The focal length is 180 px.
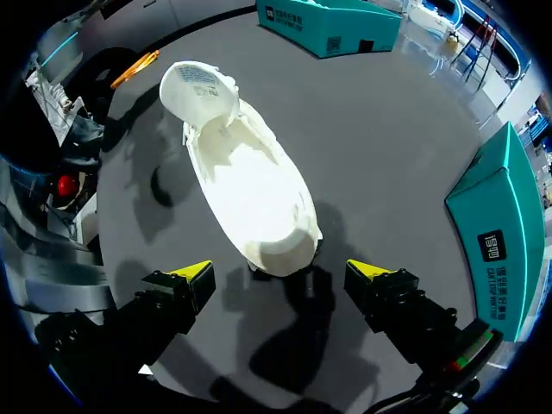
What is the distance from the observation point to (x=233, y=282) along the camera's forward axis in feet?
0.680

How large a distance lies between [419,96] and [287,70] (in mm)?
318

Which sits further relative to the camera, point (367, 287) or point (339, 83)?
point (339, 83)

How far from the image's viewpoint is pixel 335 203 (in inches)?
9.02

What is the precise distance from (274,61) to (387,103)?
0.862 feet

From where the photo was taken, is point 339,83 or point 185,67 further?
point 339,83

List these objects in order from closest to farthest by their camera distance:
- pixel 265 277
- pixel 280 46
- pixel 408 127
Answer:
pixel 265 277
pixel 408 127
pixel 280 46

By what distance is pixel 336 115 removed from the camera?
272 mm

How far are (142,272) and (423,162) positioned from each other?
1.637ft

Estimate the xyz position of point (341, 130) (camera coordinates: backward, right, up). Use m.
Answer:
(-0.262, 0.096, 0.106)

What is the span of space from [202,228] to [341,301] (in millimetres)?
205

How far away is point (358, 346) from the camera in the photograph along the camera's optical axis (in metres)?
0.168

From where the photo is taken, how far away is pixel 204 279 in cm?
8.9

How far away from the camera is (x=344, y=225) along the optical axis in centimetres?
22.0

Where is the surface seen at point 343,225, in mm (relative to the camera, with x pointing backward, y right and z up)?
(-220, 80, -34)

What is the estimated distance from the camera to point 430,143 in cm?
24.8

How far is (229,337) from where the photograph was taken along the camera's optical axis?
0.183 m

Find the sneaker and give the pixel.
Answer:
[246,191]
